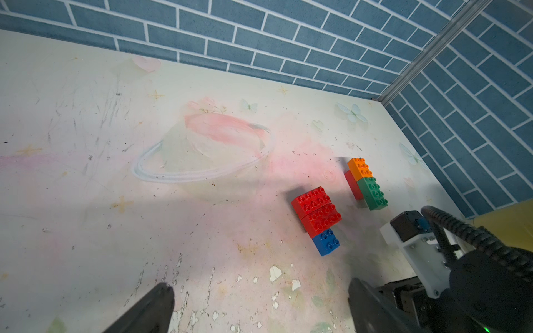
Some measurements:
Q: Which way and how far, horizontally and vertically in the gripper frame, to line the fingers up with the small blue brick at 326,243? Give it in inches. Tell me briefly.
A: The gripper should go 4.2in right and 5.3in down.
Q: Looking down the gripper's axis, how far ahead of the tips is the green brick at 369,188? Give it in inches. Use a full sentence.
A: Counting only the direction the gripper points, the green brick at 369,188 is ahead of the jaw tips by 10.4in.
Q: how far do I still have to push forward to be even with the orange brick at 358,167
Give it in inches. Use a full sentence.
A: The remaining forward travel before the fingers are even with the orange brick at 358,167 is 11.8in.
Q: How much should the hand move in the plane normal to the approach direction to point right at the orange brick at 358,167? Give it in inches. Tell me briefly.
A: Move 8.2in right and 2.8in down.
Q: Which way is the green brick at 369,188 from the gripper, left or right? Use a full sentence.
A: To line up with the green brick at 369,188, the gripper must shift right.
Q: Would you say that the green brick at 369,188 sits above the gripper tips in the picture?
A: Yes.
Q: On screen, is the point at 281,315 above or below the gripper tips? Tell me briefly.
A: In the picture, the point at 281,315 is below the gripper tips.
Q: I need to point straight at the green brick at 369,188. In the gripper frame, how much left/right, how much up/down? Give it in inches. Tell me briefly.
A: Shift 8.6in right and 3.9in down.
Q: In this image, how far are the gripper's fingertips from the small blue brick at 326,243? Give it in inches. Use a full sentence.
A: The Euclidean distance from the gripper fingertips to the small blue brick at 326,243 is 9.3in.
